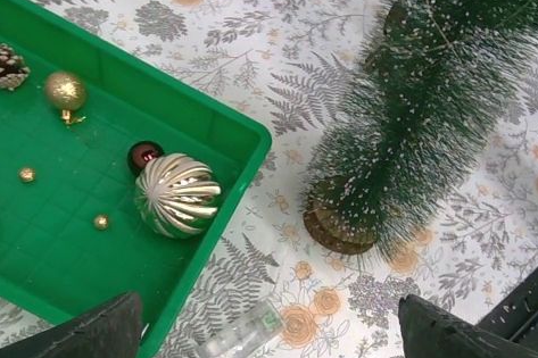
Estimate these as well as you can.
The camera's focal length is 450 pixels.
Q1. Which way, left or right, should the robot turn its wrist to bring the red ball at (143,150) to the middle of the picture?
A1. left

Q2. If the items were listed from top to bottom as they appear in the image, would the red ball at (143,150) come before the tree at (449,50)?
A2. no

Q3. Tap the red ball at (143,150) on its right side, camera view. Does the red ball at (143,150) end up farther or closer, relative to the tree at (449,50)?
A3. farther

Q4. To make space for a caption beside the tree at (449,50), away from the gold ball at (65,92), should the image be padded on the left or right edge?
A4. right

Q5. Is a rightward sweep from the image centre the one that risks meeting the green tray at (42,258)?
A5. no

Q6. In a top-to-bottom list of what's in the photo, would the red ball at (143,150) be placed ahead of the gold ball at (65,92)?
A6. no

